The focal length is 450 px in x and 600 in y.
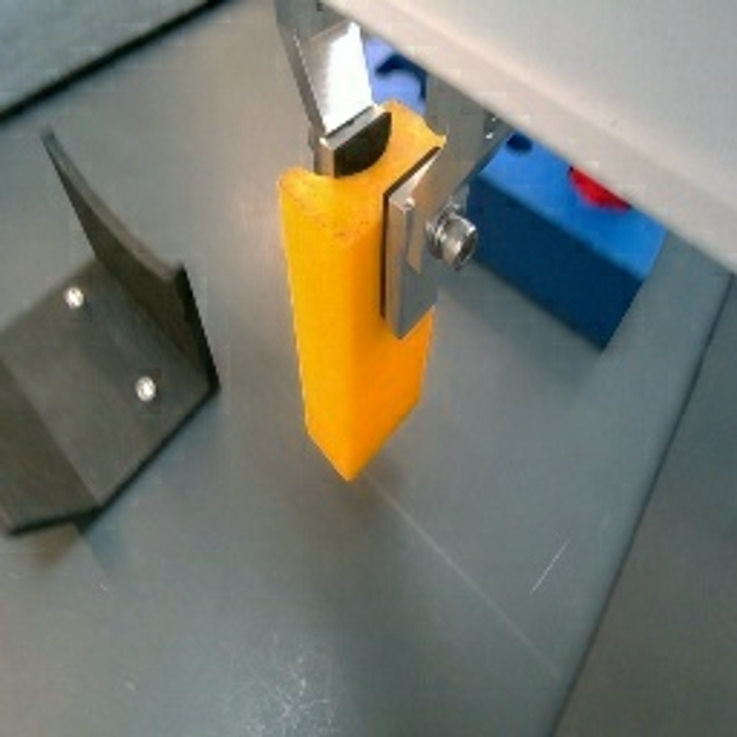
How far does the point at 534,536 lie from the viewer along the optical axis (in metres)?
0.23

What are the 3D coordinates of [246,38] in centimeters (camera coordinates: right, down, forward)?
(-11.1, -24.1, 43.4)

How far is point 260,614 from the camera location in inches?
8.19

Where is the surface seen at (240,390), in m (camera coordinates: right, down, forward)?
(-0.069, 0.009, 0.261)

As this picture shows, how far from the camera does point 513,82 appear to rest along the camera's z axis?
70 millimetres

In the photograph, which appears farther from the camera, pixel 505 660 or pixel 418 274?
pixel 505 660

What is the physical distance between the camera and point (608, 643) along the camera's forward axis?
0.634 feet

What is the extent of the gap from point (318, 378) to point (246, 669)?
0.343ft

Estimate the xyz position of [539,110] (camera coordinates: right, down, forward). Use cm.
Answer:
(2.8, -3.0, 6.9)

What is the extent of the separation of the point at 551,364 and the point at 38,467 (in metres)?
0.28

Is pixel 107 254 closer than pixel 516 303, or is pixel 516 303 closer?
pixel 107 254

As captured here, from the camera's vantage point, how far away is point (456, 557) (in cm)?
22.2

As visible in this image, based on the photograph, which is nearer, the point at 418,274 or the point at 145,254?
the point at 418,274

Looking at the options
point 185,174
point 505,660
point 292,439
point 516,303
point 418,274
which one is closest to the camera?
point 418,274

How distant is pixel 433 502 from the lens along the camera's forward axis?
23.4 centimetres

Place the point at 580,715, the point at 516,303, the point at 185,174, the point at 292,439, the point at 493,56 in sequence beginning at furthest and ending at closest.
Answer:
the point at 185,174
the point at 516,303
the point at 292,439
the point at 580,715
the point at 493,56

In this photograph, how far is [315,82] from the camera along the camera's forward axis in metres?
0.13

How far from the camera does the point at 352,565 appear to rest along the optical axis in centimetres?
21.9

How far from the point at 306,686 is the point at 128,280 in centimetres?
19.3

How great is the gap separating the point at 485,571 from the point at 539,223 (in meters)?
0.15

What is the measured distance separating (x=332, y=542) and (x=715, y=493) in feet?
0.60

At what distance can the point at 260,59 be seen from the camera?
1.370ft

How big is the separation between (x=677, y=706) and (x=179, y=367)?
0.845 feet
